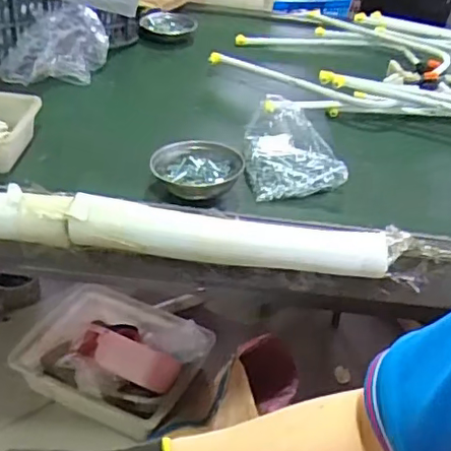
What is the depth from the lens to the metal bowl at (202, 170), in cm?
99.1
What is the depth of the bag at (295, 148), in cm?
111.2
